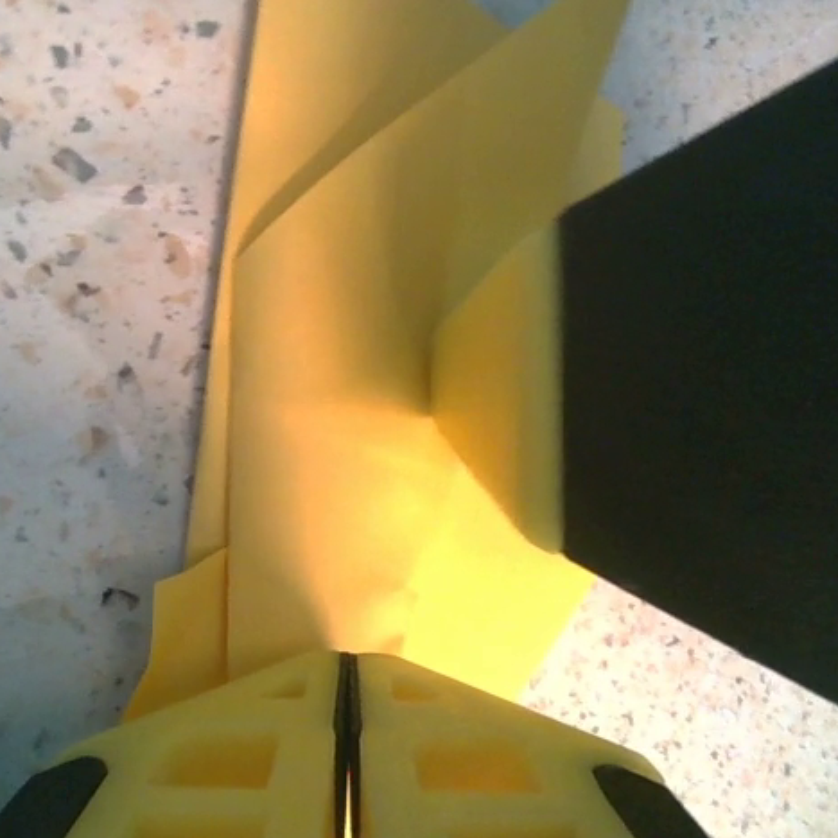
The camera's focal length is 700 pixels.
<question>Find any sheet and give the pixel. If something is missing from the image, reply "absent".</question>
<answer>(340, 449)</answer>
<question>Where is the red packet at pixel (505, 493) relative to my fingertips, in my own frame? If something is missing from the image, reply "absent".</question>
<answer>absent</answer>
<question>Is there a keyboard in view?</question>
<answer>Nope.</answer>
